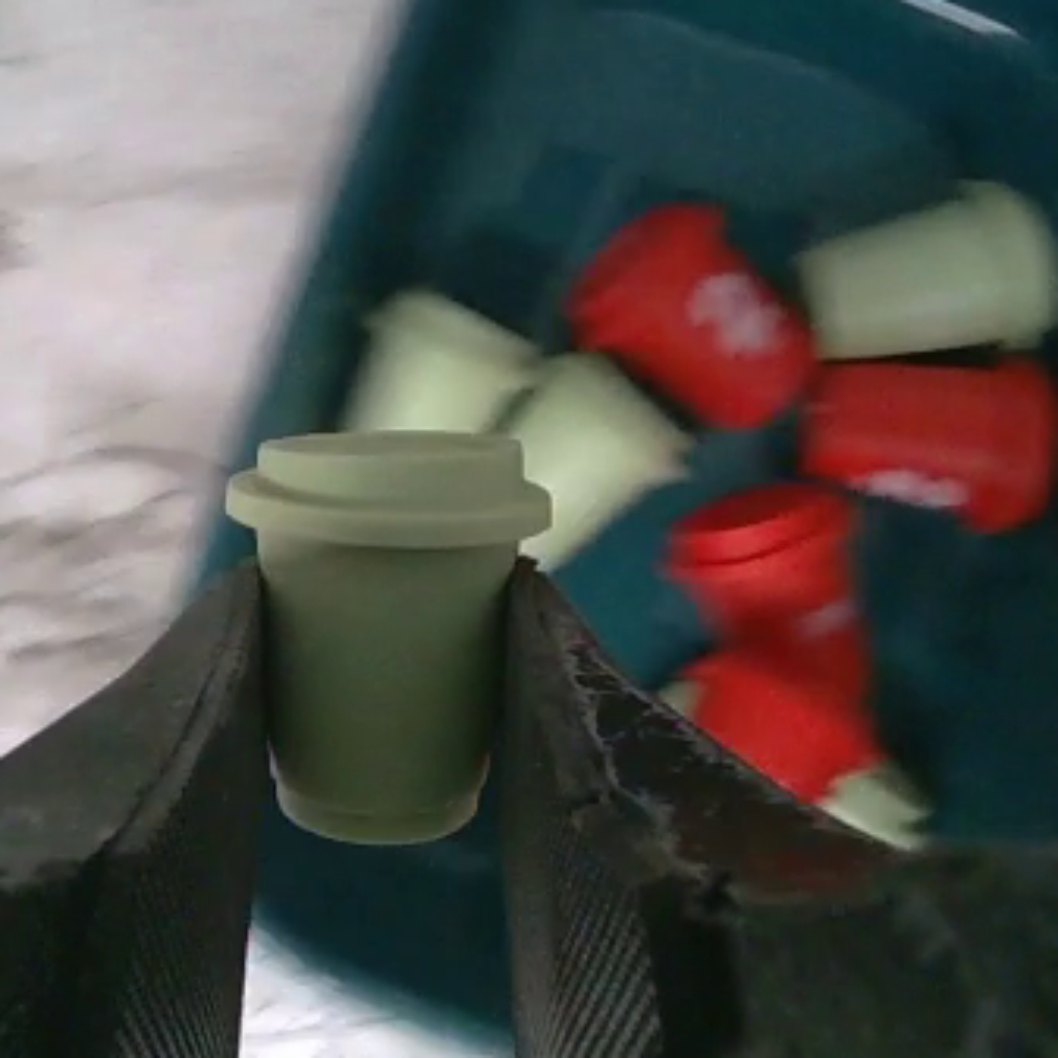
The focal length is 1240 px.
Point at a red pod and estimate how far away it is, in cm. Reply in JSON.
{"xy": [670, 302], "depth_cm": 24.5}
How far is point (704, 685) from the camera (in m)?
0.231
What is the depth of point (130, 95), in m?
0.285
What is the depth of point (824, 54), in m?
0.275
